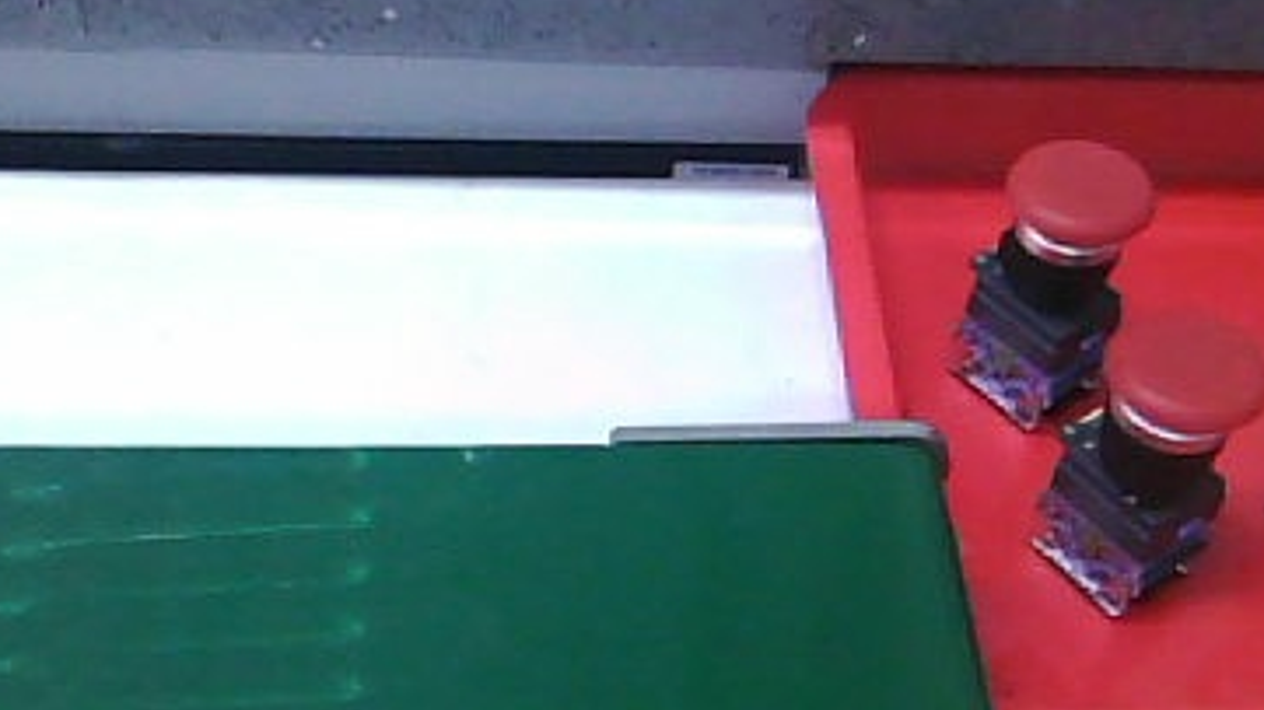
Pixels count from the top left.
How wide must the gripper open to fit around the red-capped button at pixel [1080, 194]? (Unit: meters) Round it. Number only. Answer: 0.04
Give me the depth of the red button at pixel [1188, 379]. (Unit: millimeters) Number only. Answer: 403
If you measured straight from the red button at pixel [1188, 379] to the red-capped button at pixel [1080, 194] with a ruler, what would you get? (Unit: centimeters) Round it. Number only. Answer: 7
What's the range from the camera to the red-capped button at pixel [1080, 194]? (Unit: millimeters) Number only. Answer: 444
